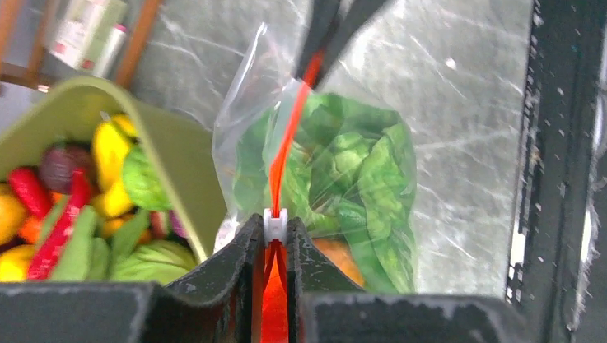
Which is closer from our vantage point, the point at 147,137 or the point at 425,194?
the point at 147,137

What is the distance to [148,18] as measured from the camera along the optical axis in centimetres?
47.9

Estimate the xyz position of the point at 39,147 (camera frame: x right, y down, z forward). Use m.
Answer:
(-0.299, -0.027, 0.390)

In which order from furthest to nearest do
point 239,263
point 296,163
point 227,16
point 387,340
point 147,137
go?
point 227,16 > point 147,137 > point 296,163 > point 239,263 > point 387,340

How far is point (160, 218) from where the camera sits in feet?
1.394

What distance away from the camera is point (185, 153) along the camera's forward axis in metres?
0.362

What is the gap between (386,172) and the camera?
0.174m

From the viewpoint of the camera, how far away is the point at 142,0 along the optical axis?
489 mm

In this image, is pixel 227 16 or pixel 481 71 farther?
pixel 227 16

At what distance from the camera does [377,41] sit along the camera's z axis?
412mm

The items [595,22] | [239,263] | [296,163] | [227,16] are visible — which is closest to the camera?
[239,263]

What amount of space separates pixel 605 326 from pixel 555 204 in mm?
127

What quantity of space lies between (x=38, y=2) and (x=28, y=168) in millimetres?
318

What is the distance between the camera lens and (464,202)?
391 millimetres

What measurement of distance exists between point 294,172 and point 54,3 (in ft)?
1.753

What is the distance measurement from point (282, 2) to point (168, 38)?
170 millimetres

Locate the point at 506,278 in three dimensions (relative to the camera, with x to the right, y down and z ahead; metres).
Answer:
(0.217, 0.114, 0.380)

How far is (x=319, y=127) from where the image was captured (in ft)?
0.576

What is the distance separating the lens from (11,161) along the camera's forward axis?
0.388 meters

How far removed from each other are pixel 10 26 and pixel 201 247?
32.4cm

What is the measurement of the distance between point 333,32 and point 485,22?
12.40 inches

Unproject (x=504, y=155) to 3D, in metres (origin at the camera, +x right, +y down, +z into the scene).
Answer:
(0.212, -0.016, 0.379)

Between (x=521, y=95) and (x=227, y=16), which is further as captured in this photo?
(x=227, y=16)
